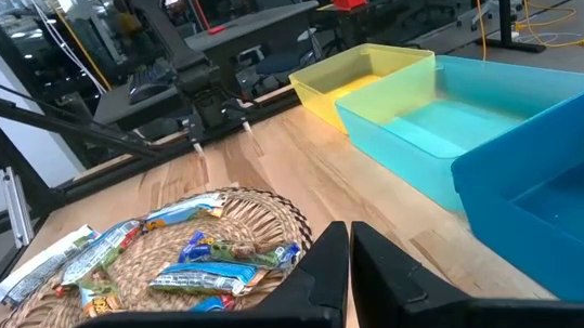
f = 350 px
### Would you say the surface at (509, 277) sits under 20cm away from the camera? Reply YES or NO.
NO

### Would you say the surface at (122, 175) sits under 30cm away from the camera? Reply YES or NO.
NO

### Would you say the surface at (83, 75) sits under 230cm away from the camera? Reply YES or NO.
NO

### Would you say the surface at (257, 128) sits under 93cm away from the camera? Reply YES or NO.
YES

### Would you say the surface at (477, 278) sits under 10cm away from the camera? Reply YES or NO.
NO

### Would you say the surface at (64, 11) sits under 600cm away from the camera? Reply YES or NO.
YES

### Judge whether the surface at (399, 99) lies more than 20cm away from the camera. Reply YES or NO.
YES

